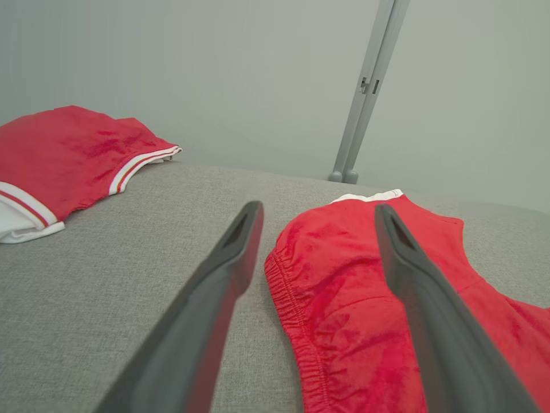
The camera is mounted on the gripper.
In terms of distance from the camera, by what margin does the spot at pixel [317, 230] exceed the spot at pixel [169, 350]? Answer: 20.9 centimeters
Work out how far the spot at pixel [231, 61] is from the camera's viewpoint. Answer: 60.2 centimeters
dist the spot at pixel [56, 226] to the spot at pixel [394, 85]? Answer: 69.8 centimeters
Checking: how far is the spot at pixel [246, 371] from the spot at pixel [449, 331]? Answer: 16.6 centimeters
Say the depth of the spot at pixel [246, 371]. Answer: 19.1 centimeters
How far is the spot at pixel [317, 230] from the spot at pixel [169, 350]? Answer: 21.8 centimeters
